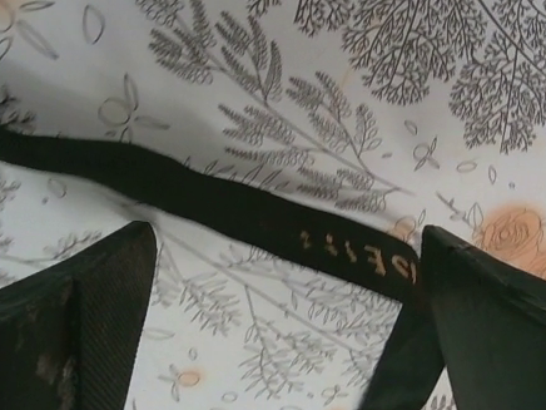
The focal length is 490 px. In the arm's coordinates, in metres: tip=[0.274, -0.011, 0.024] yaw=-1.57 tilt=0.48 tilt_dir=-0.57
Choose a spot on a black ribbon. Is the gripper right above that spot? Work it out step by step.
Black ribbon: at (343, 248)
Spot straight below the gripper: (274, 209)
Gap right in the picture ≈ 0.025 m
Gap up in the picture ≈ -0.020 m
Picture right, in the arm's axes = (cos(yaw), sin(yaw)) = (cos(-1.57), sin(-1.57)) = (0.001, -1.000)
Picture up, in the arm's axes = (-sin(yaw), cos(yaw)) = (1.000, 0.001)
Move = gap right × picture right + gap up × picture up = 0.025 × (0.001, -1.000) + (-0.020) × (1.000, 0.001) = (-0.020, -0.025) m
Goal = tip + move = (0.274, -0.011) + (-0.020, -0.025) = (0.254, -0.036) m
Length of the move = √((-0.020)² + (-0.025)²) = 0.032 m
Lined up (within 0.02 m)? 0.032 ≥ 0.02, so no
